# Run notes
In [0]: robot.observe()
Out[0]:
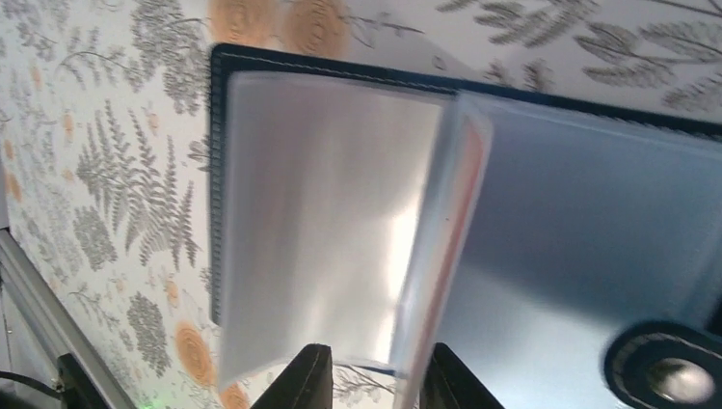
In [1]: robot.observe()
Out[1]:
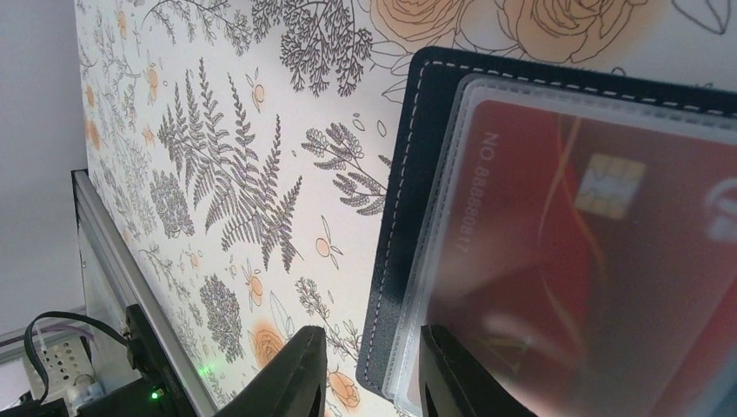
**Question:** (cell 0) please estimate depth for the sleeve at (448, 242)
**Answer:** 12.6 cm

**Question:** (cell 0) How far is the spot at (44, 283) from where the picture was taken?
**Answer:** 44.0 cm

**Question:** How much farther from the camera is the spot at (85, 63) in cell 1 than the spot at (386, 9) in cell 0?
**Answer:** 21.1 cm

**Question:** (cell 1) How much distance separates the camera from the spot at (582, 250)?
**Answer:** 7.2 cm

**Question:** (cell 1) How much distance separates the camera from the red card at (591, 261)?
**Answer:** 7.2 cm

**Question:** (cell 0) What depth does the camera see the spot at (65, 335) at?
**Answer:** 40.7 cm

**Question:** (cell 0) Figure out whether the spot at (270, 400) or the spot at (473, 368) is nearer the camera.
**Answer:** The spot at (270, 400)

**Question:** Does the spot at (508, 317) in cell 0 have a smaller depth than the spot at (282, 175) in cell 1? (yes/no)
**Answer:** Yes

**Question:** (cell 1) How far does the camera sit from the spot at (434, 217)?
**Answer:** 8.6 cm

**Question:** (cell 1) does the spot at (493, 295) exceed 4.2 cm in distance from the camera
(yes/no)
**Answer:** Yes

